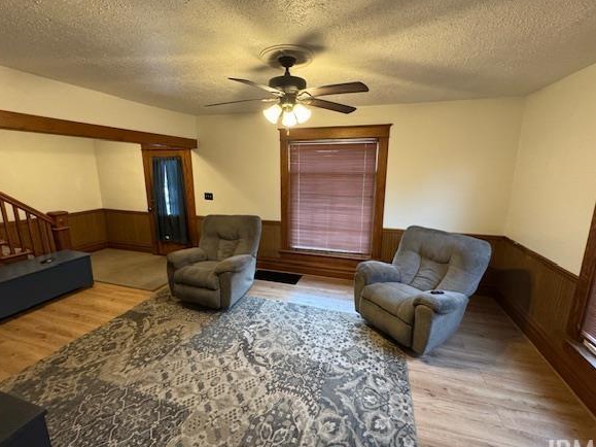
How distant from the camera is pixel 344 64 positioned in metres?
2.13

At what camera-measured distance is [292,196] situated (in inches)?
162

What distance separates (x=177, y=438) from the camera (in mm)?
1638

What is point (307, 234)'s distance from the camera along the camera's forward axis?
4168mm

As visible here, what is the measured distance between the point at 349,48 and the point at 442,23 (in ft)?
1.87

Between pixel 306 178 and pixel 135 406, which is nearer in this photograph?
pixel 135 406

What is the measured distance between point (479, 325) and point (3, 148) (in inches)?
273

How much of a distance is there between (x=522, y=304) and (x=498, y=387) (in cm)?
125

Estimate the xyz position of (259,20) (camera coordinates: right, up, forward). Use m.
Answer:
(-0.21, 1.11, 1.48)

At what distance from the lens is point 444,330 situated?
233 cm

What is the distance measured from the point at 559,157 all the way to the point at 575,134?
0.24 m

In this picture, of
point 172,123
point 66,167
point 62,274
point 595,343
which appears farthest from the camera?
point 66,167

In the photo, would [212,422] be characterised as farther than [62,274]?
No

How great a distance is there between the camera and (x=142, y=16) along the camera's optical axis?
146 cm

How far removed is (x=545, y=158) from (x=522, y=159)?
454 millimetres

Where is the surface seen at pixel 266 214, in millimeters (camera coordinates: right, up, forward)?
(-510, 141, 4333)

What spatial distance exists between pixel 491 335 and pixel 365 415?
1.75m

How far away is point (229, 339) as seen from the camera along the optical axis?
8.48ft

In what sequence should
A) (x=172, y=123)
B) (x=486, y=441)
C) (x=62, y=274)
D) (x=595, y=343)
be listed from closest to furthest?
(x=486, y=441), (x=595, y=343), (x=62, y=274), (x=172, y=123)

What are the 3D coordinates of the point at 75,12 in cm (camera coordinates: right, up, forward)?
(-117, 110, 142)

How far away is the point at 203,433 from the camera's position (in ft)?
5.49

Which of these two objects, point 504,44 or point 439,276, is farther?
point 439,276

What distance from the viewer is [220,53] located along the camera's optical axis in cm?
191
